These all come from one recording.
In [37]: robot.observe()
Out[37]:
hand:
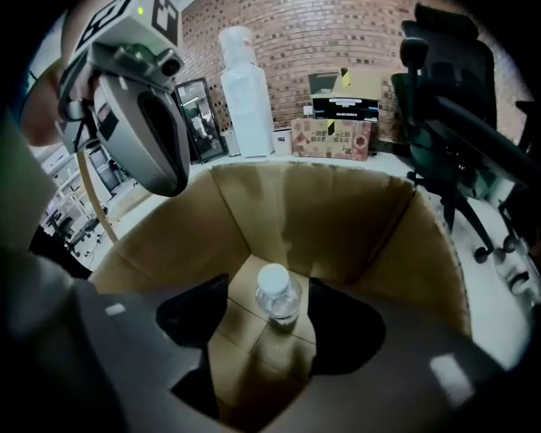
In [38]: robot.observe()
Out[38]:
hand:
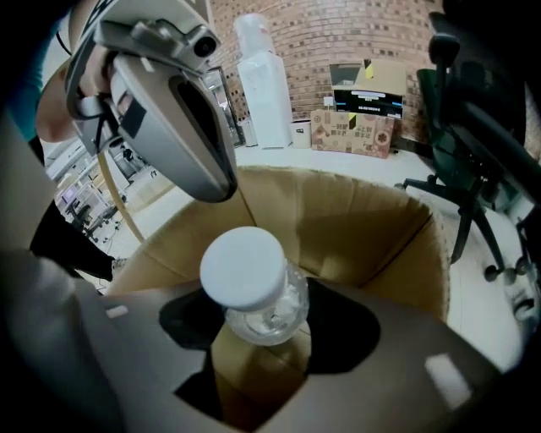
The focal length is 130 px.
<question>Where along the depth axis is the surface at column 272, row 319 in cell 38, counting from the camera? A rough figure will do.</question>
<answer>Estimated at 3 inches.</answer>
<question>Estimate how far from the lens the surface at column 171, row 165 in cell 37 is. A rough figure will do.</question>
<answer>Depth: 3 inches.</answer>
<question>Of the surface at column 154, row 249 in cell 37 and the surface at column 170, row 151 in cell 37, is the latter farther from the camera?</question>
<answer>No.</answer>
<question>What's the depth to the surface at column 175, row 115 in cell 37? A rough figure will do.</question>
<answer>About 4 inches from the camera.</answer>
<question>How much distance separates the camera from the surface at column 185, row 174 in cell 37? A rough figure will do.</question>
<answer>Around 3 inches.</answer>
